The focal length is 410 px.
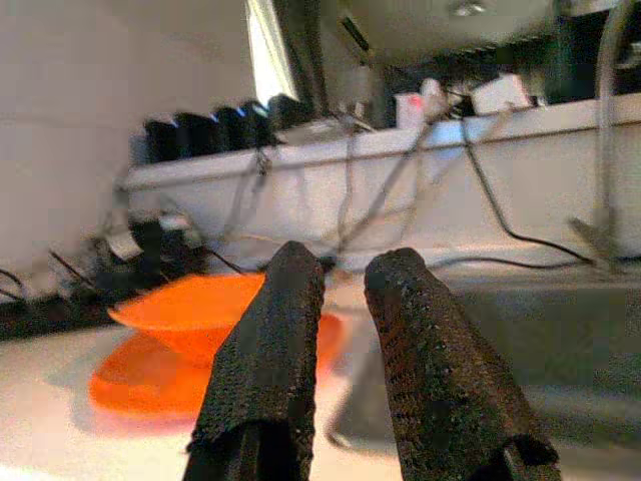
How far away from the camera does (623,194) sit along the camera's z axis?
0.565 m

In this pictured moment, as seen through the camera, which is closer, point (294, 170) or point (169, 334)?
point (169, 334)

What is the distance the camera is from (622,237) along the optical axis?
0.575 m

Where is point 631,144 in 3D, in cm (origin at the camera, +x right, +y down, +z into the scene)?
(43.3, -12.4, 55.1)

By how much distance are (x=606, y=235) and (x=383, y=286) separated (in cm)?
54.4

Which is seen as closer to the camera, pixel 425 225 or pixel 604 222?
pixel 604 222

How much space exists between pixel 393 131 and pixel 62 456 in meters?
0.566

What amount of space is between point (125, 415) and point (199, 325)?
87 mm

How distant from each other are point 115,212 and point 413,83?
2.178ft

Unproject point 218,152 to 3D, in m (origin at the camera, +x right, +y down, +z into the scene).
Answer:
(-0.211, -0.171, 0.841)

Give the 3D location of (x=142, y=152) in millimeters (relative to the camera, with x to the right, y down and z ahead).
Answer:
(-416, -192, 940)

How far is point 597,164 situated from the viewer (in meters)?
0.557

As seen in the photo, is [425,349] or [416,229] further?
[416,229]

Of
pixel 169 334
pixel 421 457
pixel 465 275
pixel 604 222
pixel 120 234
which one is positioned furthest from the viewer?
pixel 120 234

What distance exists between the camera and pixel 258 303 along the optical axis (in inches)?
3.05

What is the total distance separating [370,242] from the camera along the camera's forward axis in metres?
0.702

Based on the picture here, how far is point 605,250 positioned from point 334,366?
39.1 cm

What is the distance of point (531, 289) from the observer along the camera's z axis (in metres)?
0.535

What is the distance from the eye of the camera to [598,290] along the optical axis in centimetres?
51.0

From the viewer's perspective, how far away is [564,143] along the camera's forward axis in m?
0.570

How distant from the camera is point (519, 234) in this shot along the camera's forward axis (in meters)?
0.613

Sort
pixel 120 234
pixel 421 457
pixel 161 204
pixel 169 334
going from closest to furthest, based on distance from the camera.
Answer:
pixel 421 457, pixel 169 334, pixel 120 234, pixel 161 204

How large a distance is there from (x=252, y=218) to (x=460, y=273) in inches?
15.52
